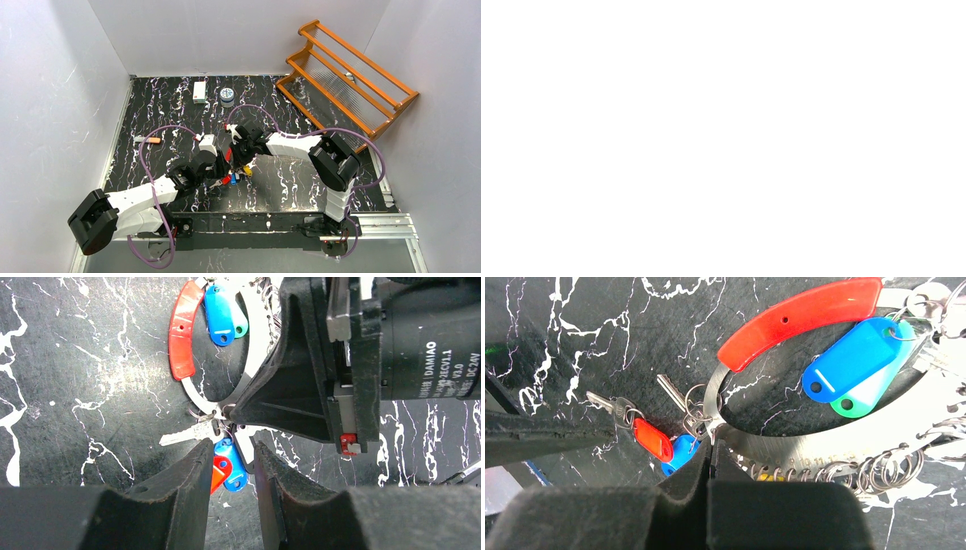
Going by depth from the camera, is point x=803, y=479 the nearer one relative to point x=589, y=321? yes
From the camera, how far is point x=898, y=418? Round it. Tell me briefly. The camera is 5 inches from point x=898, y=418.
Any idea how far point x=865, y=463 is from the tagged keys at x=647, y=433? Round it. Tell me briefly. Looks like 6 inches.
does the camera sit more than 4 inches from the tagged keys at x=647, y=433 yes
